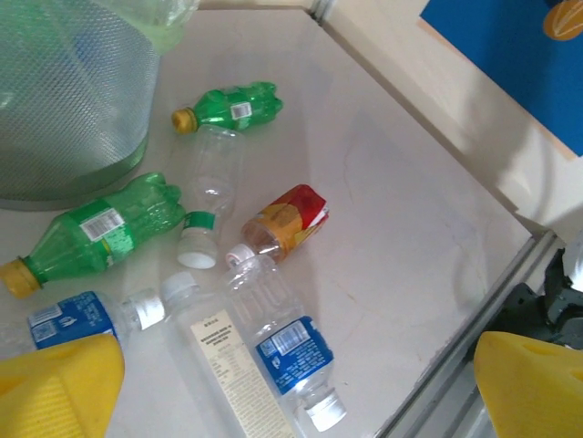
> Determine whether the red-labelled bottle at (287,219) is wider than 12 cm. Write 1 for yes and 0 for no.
0
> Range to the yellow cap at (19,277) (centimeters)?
27.3 cm
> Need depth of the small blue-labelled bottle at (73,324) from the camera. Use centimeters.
25.0 cm
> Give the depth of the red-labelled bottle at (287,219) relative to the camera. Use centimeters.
38.6 cm
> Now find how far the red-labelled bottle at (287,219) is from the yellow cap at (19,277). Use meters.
0.238 m
